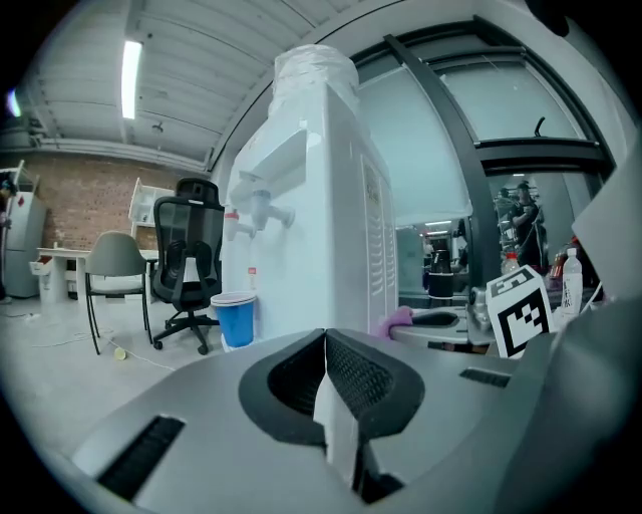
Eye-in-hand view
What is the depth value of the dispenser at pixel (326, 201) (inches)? Around 4.9 inches
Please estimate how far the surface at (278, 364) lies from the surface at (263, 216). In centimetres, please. Around 15.1 centimetres
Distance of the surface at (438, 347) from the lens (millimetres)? Around 130 millimetres
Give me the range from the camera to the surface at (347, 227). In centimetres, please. Around 14.5 centimetres
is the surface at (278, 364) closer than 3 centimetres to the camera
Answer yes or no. No
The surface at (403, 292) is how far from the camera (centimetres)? Around 71.5 centimetres
